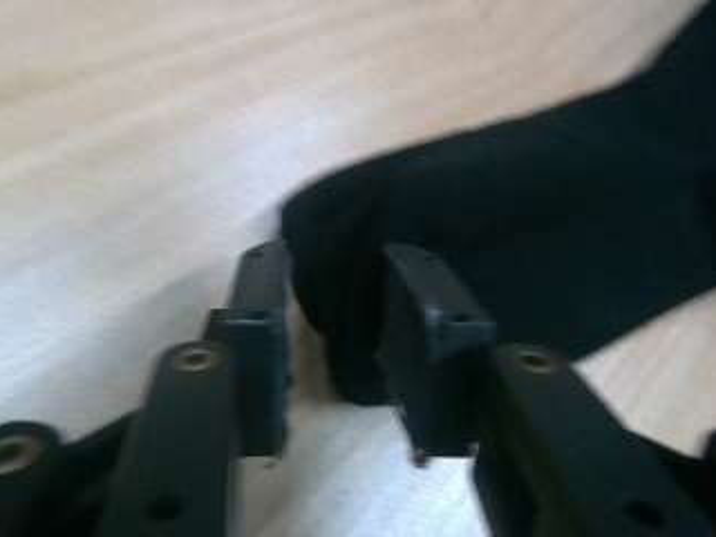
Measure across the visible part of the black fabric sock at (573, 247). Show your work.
Real size ≈ 7.7 cm
Edges: (516, 121), (614, 337)
Size in pixels = √((614 − 516)² + (337 − 121)²) = 237 px
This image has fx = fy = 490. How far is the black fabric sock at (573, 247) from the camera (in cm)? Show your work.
Depth = focal length × real size ÷ size in pixels = 490 × 7.7 ÷ 237 = 15.9 cm
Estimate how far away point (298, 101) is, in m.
0.154
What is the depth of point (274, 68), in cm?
15.7
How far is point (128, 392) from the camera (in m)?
0.112
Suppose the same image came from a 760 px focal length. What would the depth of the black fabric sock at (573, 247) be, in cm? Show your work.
Depth = focal length × real size ÷ size in pixels = 760 × 7.7 ÷ 237 = 24.7 cm
